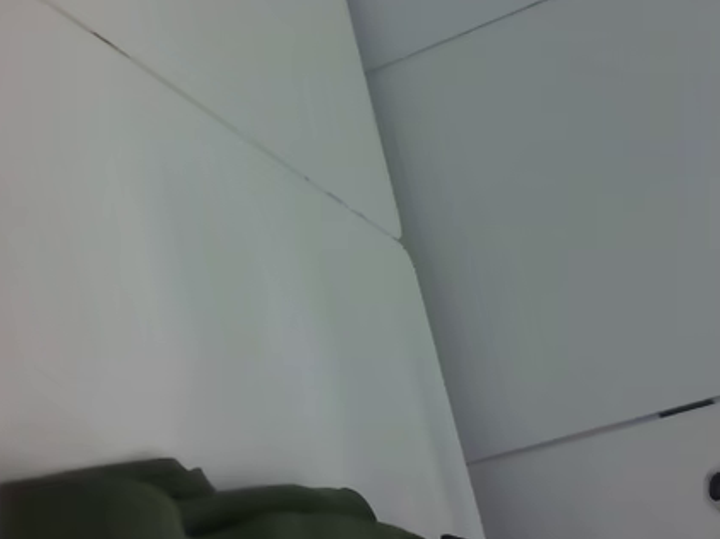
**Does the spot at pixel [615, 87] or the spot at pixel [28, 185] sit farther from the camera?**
The spot at pixel [615, 87].

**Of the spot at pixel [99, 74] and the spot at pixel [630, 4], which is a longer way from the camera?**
The spot at pixel [630, 4].

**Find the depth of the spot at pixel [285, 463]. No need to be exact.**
0.54 m.

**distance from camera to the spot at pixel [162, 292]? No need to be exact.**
0.47 m.

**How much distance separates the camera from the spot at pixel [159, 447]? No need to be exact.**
0.43 m.

